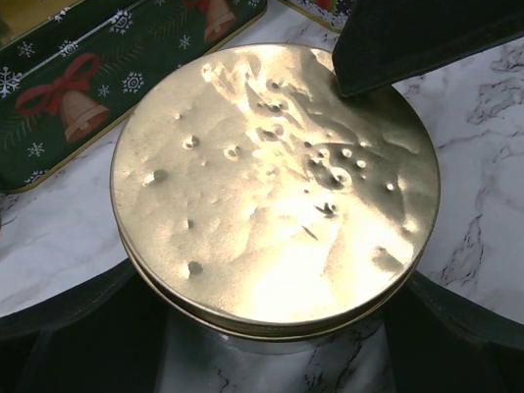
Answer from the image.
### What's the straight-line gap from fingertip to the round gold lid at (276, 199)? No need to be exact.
About 62 millimetres.

